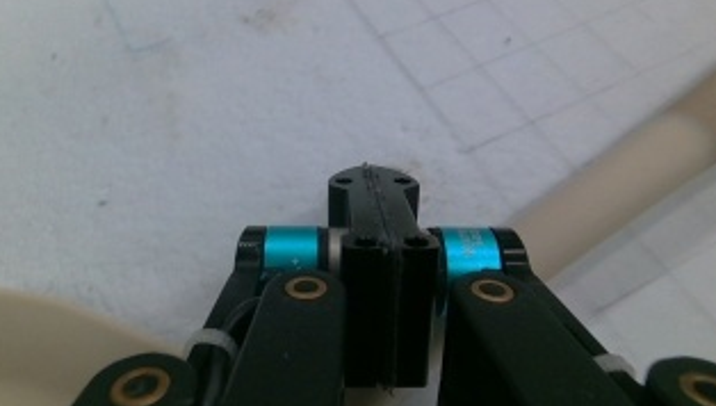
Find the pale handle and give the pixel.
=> (660, 163)
